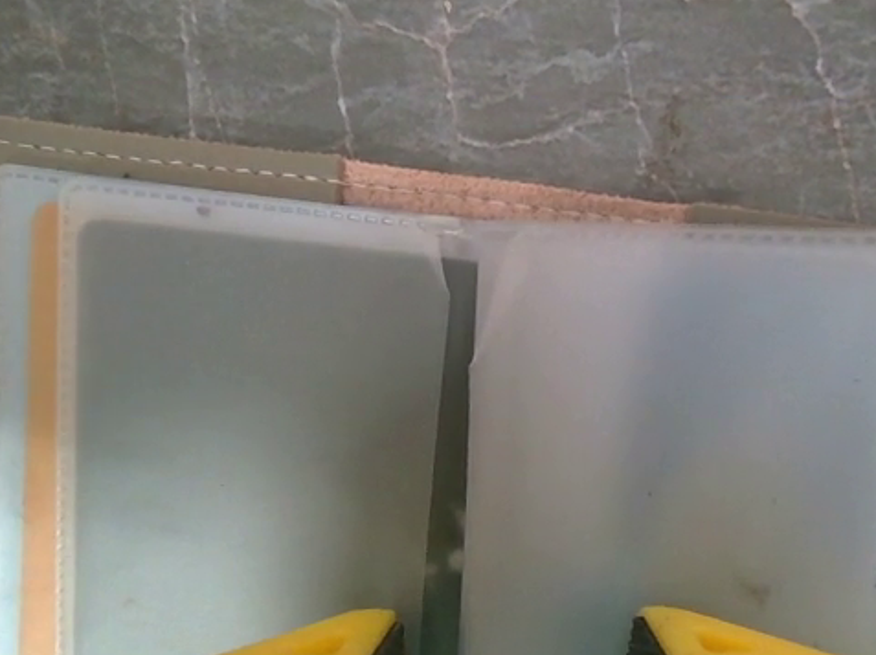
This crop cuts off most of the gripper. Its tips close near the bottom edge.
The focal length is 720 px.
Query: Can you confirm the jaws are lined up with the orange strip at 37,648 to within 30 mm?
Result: no
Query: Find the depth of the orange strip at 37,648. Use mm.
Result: 99 mm
